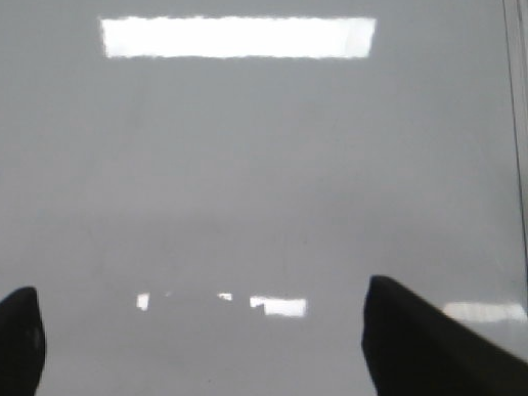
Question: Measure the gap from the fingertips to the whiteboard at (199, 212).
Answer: 0.23 m

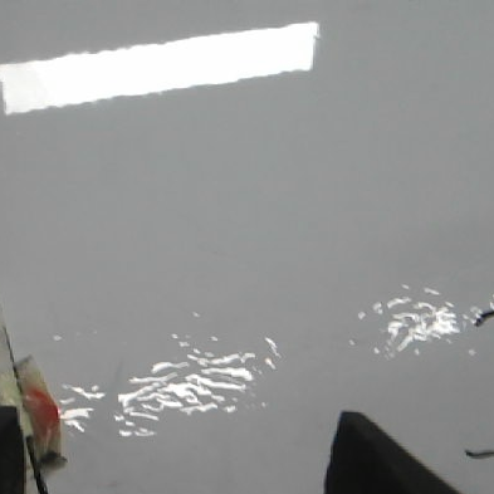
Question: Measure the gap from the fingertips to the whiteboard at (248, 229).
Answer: 0.21 m

